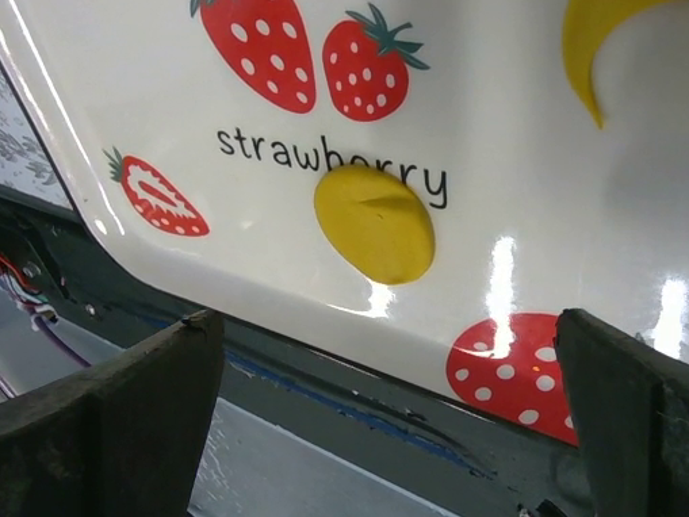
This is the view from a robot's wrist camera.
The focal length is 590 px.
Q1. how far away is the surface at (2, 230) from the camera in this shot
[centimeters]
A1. 46.1 centimeters

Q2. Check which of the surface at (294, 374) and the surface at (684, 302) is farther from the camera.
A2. The surface at (294, 374)

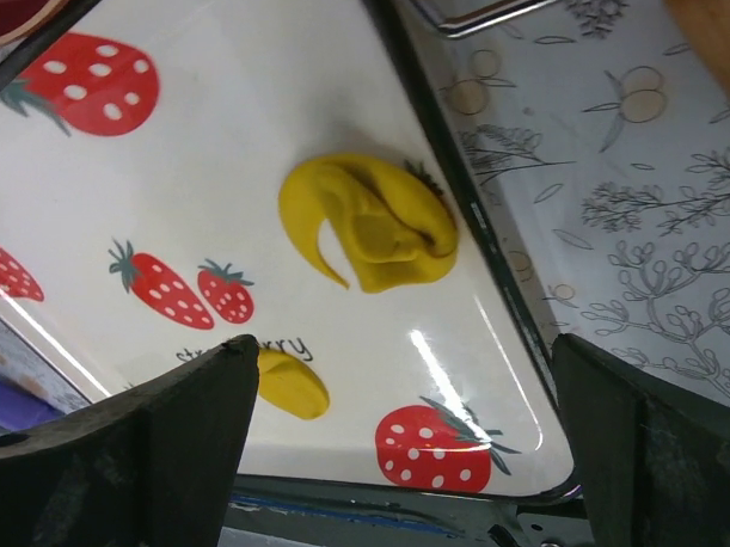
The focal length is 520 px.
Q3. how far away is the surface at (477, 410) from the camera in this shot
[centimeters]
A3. 23.6 centimeters

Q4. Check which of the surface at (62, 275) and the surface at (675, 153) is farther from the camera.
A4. The surface at (62, 275)

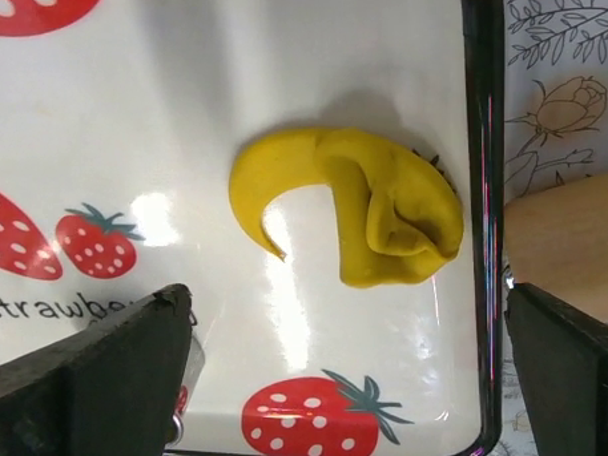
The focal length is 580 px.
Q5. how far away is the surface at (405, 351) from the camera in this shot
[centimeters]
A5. 23.6 centimeters

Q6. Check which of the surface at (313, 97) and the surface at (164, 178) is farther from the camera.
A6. The surface at (164, 178)

